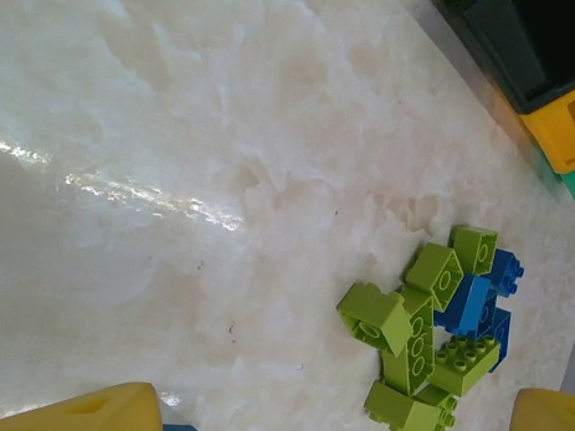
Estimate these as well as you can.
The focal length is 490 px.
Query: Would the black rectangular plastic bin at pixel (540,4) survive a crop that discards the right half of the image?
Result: no
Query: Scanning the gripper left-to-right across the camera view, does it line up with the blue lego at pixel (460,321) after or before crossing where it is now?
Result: after
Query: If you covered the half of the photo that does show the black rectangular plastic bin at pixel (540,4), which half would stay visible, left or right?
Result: left
